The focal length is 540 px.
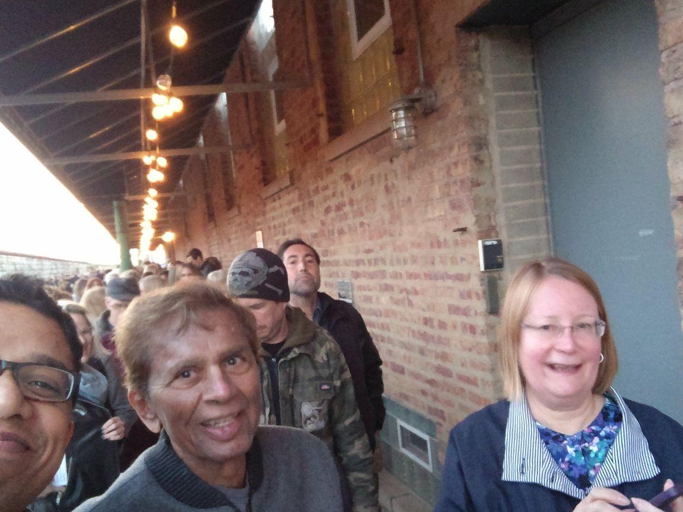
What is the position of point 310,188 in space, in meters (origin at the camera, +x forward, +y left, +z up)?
(6.09, 0.35, 0.75)

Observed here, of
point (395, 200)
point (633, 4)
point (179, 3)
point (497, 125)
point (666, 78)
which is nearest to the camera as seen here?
point (666, 78)

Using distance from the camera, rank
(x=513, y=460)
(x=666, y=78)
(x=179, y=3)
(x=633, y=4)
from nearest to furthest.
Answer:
(x=513, y=460)
(x=666, y=78)
(x=633, y=4)
(x=179, y=3)

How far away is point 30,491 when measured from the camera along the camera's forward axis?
37.2 inches

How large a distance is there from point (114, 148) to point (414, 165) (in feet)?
29.8

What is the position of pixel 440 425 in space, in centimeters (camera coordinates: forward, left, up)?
(390, -72, -124)

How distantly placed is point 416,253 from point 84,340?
7.62 ft

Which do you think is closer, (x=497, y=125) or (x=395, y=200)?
(x=497, y=125)

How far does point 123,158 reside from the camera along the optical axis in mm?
8039

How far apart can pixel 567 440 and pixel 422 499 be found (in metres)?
3.06

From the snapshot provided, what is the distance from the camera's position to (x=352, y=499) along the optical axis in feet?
7.74

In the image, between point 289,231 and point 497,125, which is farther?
point 289,231

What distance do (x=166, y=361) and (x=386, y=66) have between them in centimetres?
374

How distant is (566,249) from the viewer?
327 centimetres

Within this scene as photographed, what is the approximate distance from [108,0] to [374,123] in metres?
3.09

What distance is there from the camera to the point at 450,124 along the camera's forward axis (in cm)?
344

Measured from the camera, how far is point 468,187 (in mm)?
3301

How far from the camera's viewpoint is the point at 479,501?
1463mm

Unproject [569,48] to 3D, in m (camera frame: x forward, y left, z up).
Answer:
(3.10, -1.26, 1.15)

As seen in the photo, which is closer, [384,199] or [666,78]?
[666,78]

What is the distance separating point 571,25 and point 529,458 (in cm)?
254

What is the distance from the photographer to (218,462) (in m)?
1.37

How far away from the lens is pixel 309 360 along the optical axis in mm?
2407
